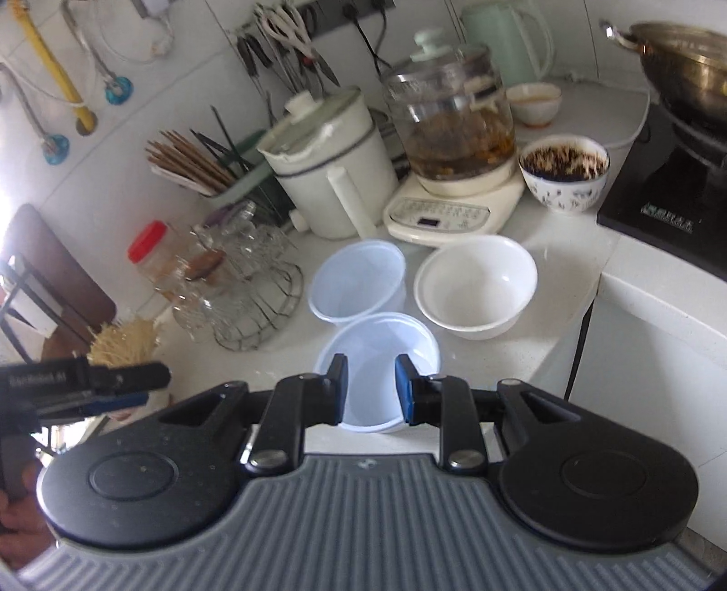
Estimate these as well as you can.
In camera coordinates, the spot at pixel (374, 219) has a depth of 487mm.
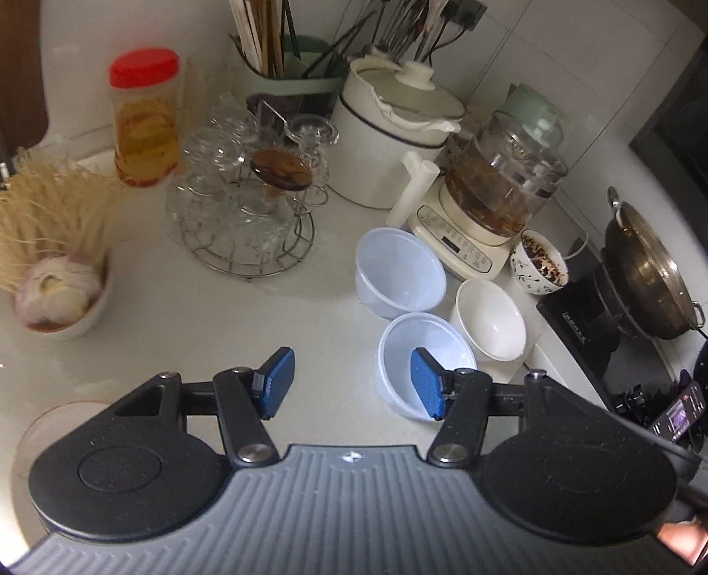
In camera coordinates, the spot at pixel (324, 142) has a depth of 343mm.
